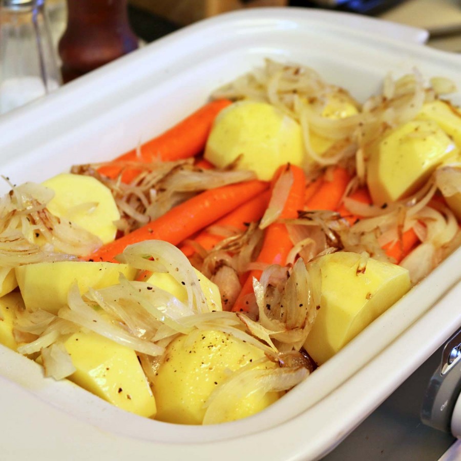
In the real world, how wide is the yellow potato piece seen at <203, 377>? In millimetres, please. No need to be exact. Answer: 57 mm
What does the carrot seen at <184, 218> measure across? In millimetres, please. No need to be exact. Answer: 20 mm
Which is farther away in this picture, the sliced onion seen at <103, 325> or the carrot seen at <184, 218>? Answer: the carrot
